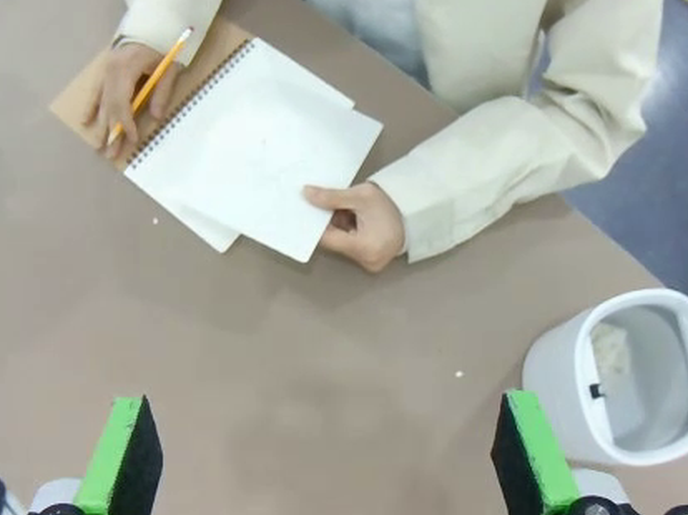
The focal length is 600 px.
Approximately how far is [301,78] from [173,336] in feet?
0.97

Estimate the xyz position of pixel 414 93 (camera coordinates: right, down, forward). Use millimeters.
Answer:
(74, -174, 622)

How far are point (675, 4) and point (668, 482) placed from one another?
188.7cm

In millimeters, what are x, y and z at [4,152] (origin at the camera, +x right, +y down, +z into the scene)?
(-384, -119, 601)

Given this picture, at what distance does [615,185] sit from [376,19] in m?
1.18

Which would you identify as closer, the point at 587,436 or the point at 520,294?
the point at 587,436

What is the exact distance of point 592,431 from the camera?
0.40 metres

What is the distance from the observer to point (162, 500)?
1.659 ft

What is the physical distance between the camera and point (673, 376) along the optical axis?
455 millimetres

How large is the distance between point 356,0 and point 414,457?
0.48m

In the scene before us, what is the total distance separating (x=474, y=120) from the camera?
0.55m

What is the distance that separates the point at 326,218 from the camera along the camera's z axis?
0.54 metres

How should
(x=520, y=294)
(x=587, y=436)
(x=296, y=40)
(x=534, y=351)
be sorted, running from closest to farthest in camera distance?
1. (x=587, y=436)
2. (x=534, y=351)
3. (x=520, y=294)
4. (x=296, y=40)

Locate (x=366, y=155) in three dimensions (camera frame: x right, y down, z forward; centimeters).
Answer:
(2.2, -10.2, 60.0)

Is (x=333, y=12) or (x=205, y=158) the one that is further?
(x=333, y=12)

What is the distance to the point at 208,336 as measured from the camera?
549mm

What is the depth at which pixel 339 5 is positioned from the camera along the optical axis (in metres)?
0.66

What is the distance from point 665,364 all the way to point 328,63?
1.490 ft

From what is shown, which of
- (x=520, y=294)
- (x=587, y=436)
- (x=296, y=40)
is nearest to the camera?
(x=587, y=436)

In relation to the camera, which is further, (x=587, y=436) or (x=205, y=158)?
(x=205, y=158)

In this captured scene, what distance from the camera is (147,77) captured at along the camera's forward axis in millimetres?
595

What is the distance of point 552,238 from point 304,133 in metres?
0.27

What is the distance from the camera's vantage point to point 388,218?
51.7 centimetres
